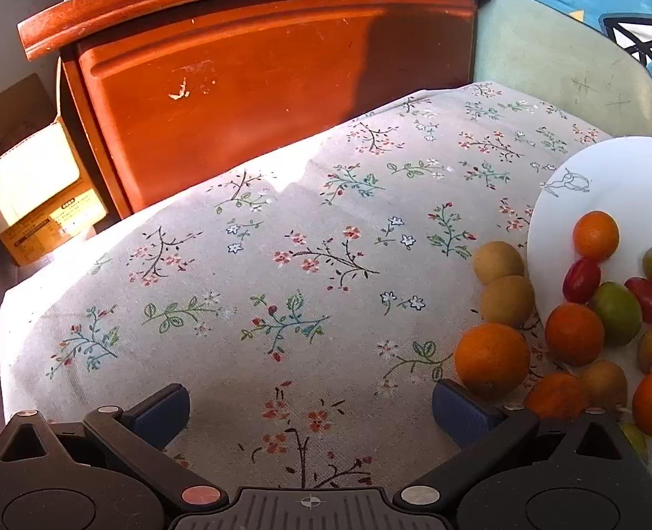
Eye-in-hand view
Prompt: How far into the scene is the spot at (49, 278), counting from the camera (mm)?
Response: 215 millimeters.

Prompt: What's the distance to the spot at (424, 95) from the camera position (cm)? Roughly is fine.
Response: 39 centimeters.

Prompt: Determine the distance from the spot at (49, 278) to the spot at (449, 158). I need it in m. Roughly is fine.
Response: 0.33 meters.

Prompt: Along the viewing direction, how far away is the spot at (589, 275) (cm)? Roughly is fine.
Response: 15 centimeters.

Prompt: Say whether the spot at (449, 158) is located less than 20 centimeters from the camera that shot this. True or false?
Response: False.

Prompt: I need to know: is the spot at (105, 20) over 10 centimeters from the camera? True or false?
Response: True.

